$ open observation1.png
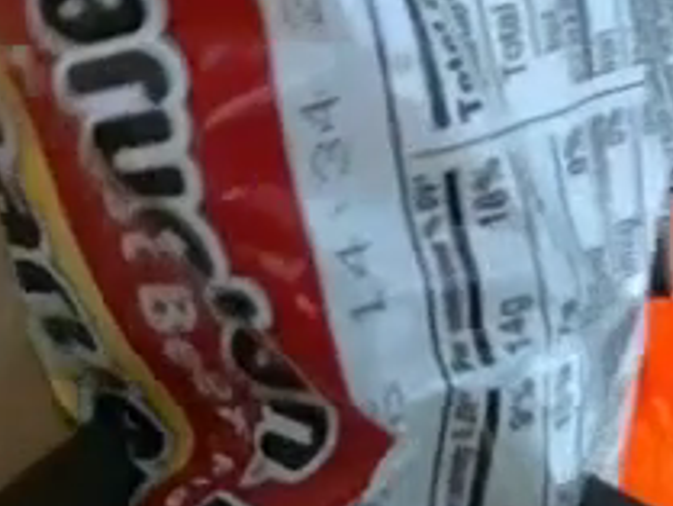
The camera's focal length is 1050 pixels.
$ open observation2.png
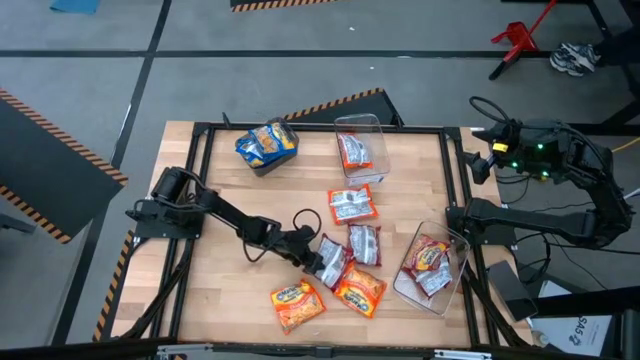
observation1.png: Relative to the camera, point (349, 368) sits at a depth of 0.072 meters.
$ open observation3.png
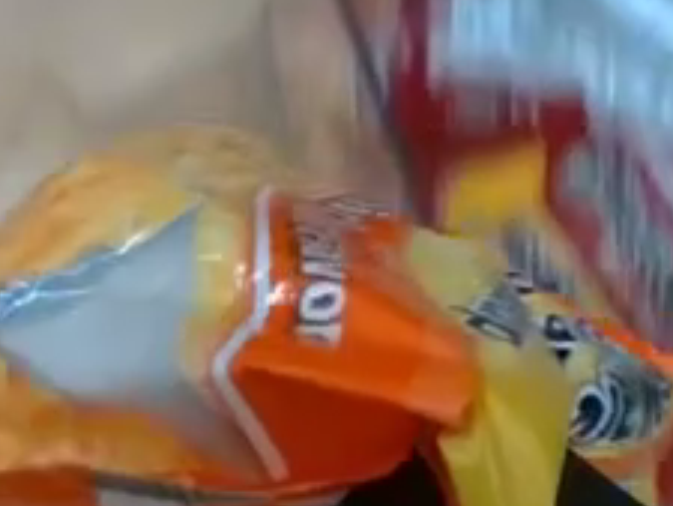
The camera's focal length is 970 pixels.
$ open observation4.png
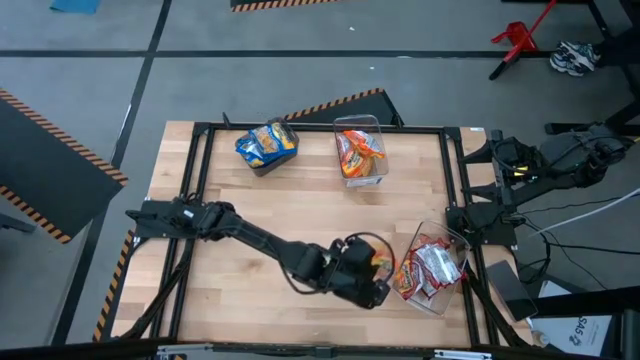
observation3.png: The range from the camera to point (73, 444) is 0.100 meters.
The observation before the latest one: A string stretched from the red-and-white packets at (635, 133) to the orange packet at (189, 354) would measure 0.173 meters.
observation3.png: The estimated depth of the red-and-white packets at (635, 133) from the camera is 0.240 meters.
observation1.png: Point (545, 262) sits 0.077 meters from the camera.
